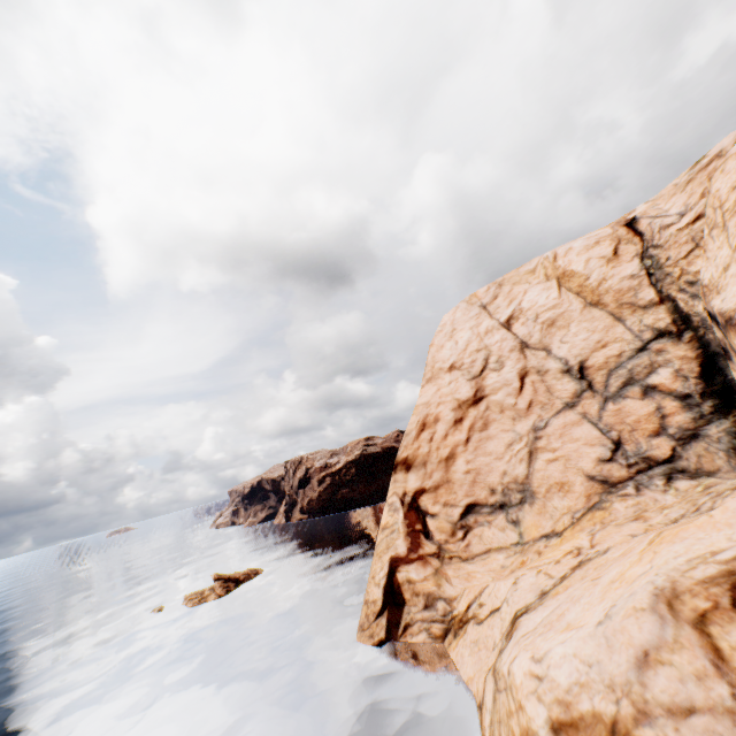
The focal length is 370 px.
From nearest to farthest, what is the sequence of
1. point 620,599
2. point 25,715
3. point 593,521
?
1. point 620,599
2. point 593,521
3. point 25,715

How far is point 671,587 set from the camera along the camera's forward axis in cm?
1106

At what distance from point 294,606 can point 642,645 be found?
33.5m

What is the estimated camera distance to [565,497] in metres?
27.0

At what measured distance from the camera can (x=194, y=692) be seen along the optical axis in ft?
82.3

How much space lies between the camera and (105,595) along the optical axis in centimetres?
6397

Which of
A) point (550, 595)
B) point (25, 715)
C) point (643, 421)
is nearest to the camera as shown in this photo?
point (550, 595)

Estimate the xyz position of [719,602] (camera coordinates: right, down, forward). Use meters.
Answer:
(9.62, 6.41, 10.08)

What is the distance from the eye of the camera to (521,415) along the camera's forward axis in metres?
32.8

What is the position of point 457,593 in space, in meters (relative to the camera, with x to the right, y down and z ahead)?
(6.18, 15.68, 25.53)

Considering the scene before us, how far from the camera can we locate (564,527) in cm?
2583

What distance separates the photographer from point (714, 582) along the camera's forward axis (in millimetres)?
10547

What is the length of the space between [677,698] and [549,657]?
11.8ft

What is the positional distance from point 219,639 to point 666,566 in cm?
3574

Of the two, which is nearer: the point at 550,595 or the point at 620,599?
the point at 620,599

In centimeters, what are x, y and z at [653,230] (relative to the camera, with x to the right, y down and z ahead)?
(2108, -1014, 2714)

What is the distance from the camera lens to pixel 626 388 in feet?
88.9

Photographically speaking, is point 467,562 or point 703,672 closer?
point 703,672

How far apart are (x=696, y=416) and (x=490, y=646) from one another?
19.0m

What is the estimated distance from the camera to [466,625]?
22297 millimetres

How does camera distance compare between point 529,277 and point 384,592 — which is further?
point 529,277

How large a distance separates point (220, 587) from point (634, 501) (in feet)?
153

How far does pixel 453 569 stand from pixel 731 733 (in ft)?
71.7
